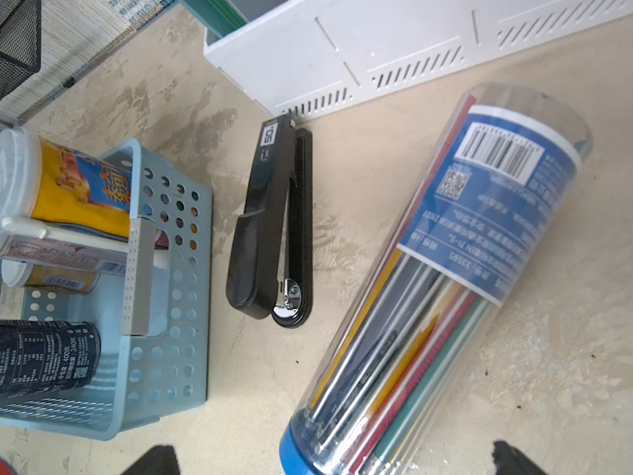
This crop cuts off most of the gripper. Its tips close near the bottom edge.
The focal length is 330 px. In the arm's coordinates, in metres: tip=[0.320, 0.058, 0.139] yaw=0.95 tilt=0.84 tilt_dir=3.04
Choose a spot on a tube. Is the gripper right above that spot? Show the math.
Tube: pixel (428, 303)
Spot straight below the gripper: (413, 427)
Offset right in the picture ≈ 0.014 m
Offset up in the picture ≈ 0.054 m
Picture right, in the arm's axes = (cos(yaw), sin(yaw)) = (cos(0.95), sin(0.95)) = (0.582, 0.813)
Picture up, in the arm's axes = (-sin(yaw), cos(yaw)) = (-0.813, 0.582)
Move = offset right · picture right + offset up · picture up = 0.014 · (0.582, 0.813) + 0.054 · (-0.813, 0.582) = (-0.036, 0.043) m
Target = tip + move = (0.320, 0.058) + (-0.036, 0.043) = (0.284, 0.101) m
Length of the move = √((-0.036)² + 0.043²) = 0.056 m
Lined up (within 0.02 m)? 0.056 ≥ 0.02, so no
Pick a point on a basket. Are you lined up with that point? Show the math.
Basket: pixel (176, 314)
Spot straight below the gripper: (413, 427)
Offset right in the picture ≈ -0.196 m
Offset up in the picture ≈ 0.065 m
Picture right, in the arm's axes = (cos(yaw), sin(yaw)) = (cos(0.95), sin(0.95)) = (0.582, 0.813)
Picture up, in the arm's axes = (-sin(yaw), cos(yaw)) = (-0.813, 0.582)
Move = offset right · picture right + offset up · picture up = -0.196 · (0.582, 0.813) + 0.065 · (-0.813, 0.582) = (-0.167, -0.122) m
Target = tip + move = (0.320, 0.058) + (-0.167, -0.122) = (0.153, -0.064) m
Length of the move = √((-0.167)² + (-0.122)²) = 0.207 m
Lined up (within 0.02 m)? 0.207 ≥ 0.02, so no
